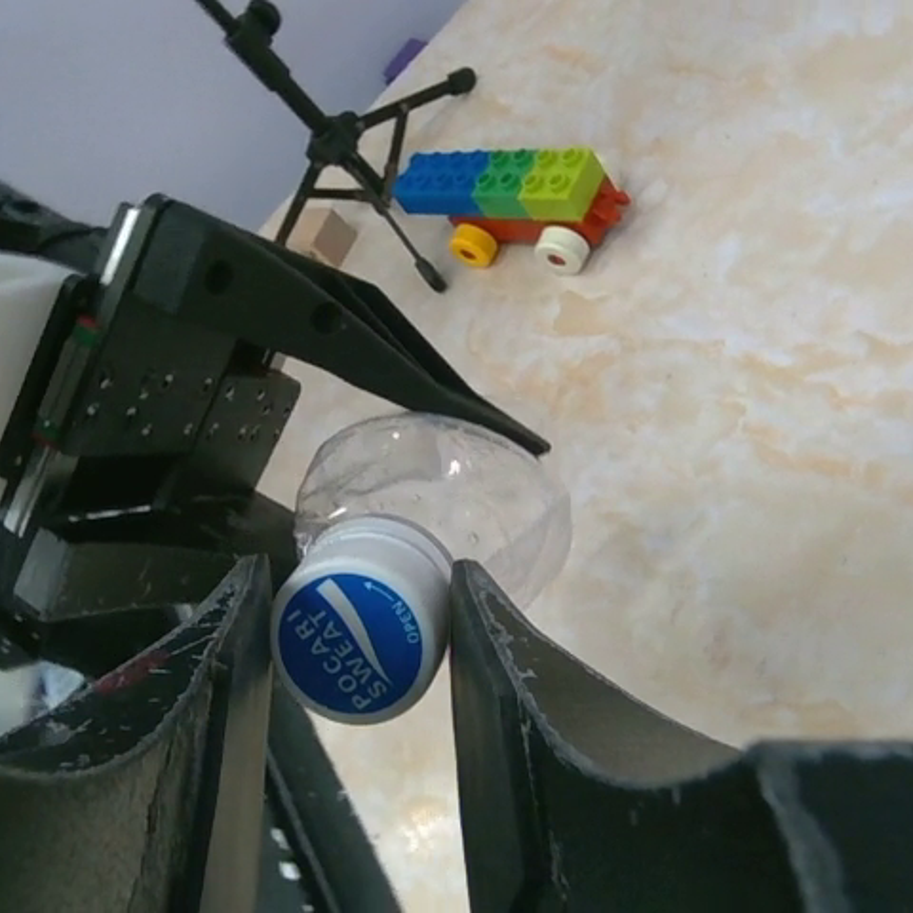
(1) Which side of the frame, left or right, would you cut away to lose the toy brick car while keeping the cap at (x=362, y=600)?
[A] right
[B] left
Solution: [A] right
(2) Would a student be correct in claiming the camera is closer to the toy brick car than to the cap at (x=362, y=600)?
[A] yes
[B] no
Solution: [B] no
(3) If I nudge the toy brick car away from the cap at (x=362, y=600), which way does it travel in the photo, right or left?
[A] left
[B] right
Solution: [B] right
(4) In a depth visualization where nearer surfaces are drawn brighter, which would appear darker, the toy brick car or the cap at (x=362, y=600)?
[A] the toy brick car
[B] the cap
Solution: [A] the toy brick car
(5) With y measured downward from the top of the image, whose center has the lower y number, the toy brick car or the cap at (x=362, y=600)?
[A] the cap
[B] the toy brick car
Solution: [B] the toy brick car
